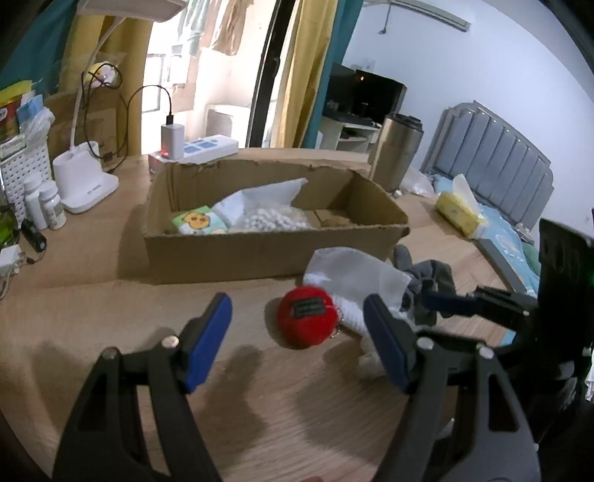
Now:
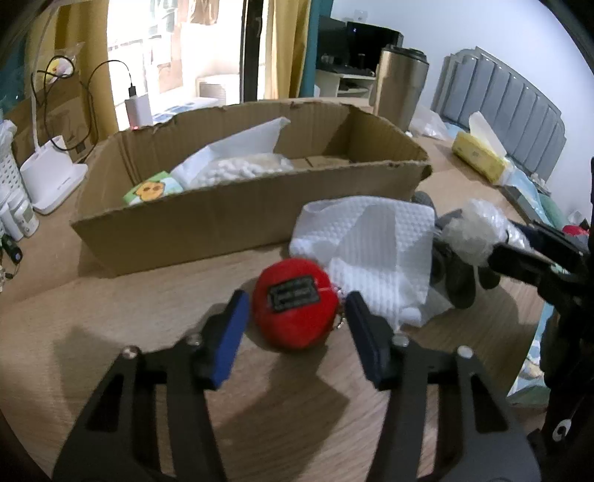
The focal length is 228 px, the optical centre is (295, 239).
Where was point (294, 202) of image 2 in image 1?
[310, 247]
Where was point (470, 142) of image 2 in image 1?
[451, 201]
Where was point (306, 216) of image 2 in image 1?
[316, 258]
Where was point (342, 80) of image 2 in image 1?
[344, 128]
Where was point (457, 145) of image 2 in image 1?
[439, 203]
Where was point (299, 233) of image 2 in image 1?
[310, 270]
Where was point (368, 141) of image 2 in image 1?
[364, 202]
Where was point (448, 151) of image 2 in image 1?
[431, 208]
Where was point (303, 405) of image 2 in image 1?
[310, 387]
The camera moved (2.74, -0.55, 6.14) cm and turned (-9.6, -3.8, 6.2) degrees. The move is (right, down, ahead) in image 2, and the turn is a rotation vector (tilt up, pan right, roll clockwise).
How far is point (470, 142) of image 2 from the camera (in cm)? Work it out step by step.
In image 1: (451, 201)
Lens distortion: too large to triangulate
Depth ≈ 29.7 cm
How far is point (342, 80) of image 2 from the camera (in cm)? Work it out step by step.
In image 1: (344, 128)
Lens distortion: too large to triangulate
Depth ≈ 116.0 cm
